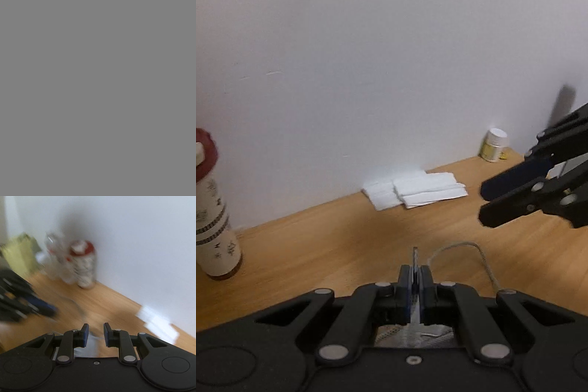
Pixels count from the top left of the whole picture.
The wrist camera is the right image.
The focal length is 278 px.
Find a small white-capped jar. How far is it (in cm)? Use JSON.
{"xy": [495, 145], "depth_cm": 58.7}
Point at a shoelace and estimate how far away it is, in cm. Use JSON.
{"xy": [483, 259], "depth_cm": 40.2}
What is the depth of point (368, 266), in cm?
36.5
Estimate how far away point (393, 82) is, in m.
0.37
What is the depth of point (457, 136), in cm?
53.7
